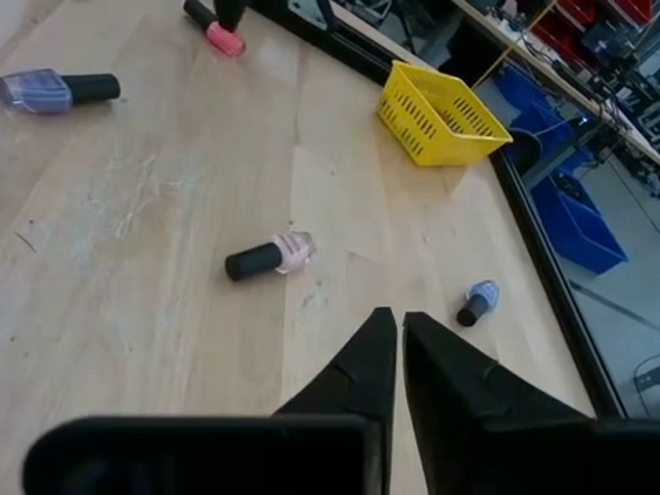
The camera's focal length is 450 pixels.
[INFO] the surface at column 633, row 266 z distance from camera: 3.35 m
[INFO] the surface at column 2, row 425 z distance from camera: 0.16 m
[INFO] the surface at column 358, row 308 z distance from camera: 0.30 m
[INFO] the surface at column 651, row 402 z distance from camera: 2.24 m
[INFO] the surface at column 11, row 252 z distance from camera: 0.20 m
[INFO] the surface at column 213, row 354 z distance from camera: 0.22 m
